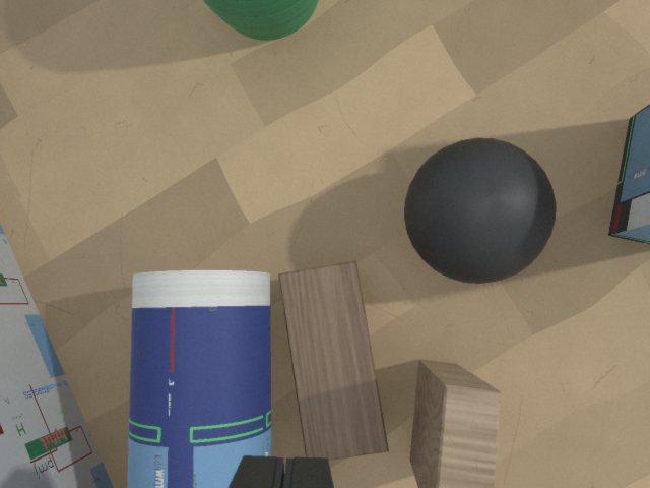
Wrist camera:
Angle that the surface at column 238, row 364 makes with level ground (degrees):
45°
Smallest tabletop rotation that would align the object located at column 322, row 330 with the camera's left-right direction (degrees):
81°
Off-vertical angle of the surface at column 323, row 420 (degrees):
90°
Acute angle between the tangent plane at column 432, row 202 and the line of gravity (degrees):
43°
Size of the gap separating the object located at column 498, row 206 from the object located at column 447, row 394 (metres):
0.04 meters
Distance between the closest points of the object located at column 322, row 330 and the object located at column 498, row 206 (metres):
0.03 meters
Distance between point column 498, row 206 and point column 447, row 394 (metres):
0.08 meters
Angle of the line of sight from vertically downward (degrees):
8°
